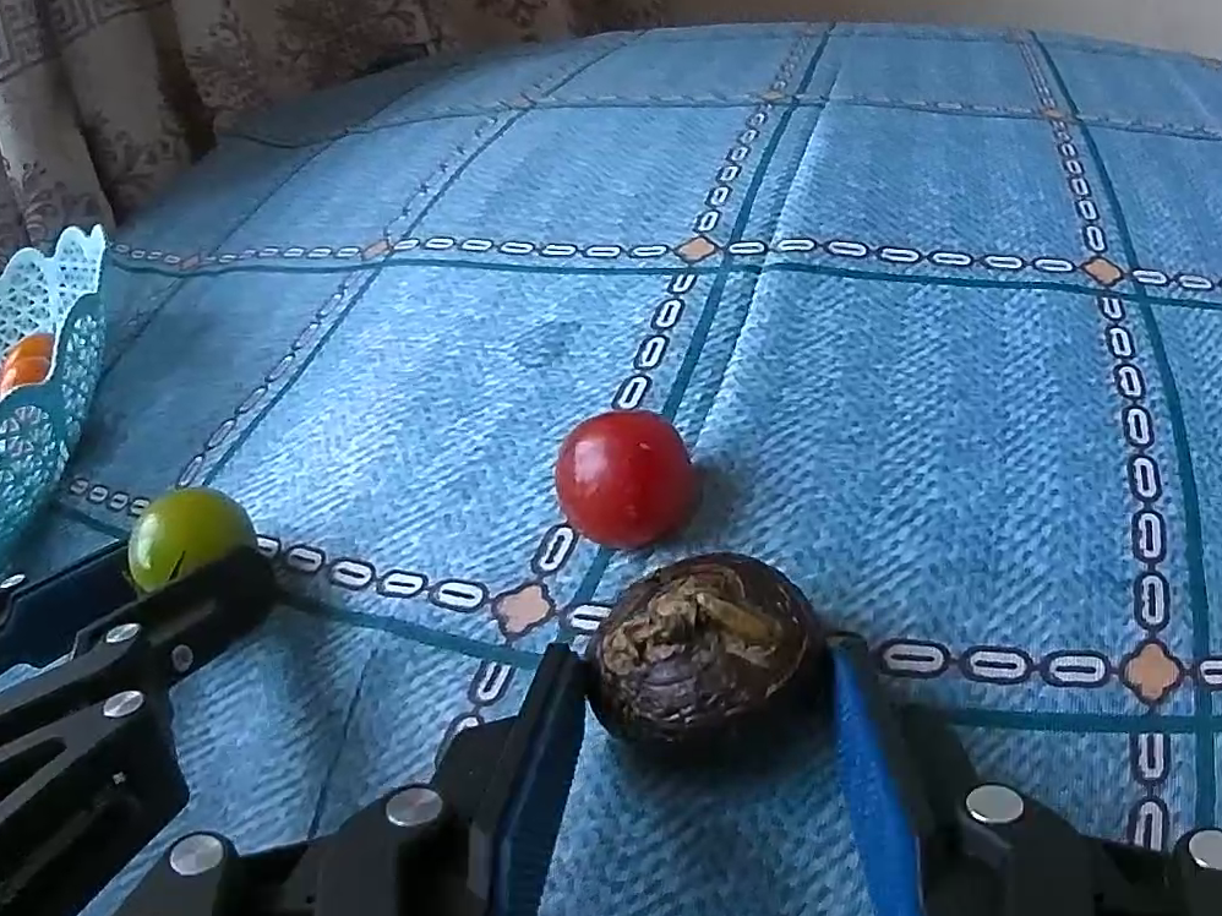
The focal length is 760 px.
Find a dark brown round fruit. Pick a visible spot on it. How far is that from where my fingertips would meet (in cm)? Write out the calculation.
Where the fingertips would meet: pixel (711, 679), depth ≈ 12.9 cm
Dark brown round fruit: pixel (708, 654), depth ≈ 11.4 cm
Forward = object depth − fingertip depth = 11.4 − 12.9 = -1.5 cm
Right of the fingertips ≈ -0.1 cm
Down from the fingertips ≈ -0.8 cm
Straight-line distance = √(forward² + right² + down²) = √((-1.5)² + (-0.1)² + (-0.8)²) = 1.7 cm
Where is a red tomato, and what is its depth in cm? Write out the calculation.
Position in the image: (626, 483)
Edges: (603, 414), (646, 545)
Size in the image = √((646 − 603)² + (545 − 414)²) = 138 px
Actual size ≈ 2.8 cm
Depth = focal length × actual size ÷ size in the image = 760 × 2.8 ÷ 138 = 15.4 cm
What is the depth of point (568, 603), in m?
0.153
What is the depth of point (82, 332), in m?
0.182
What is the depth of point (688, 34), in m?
0.414
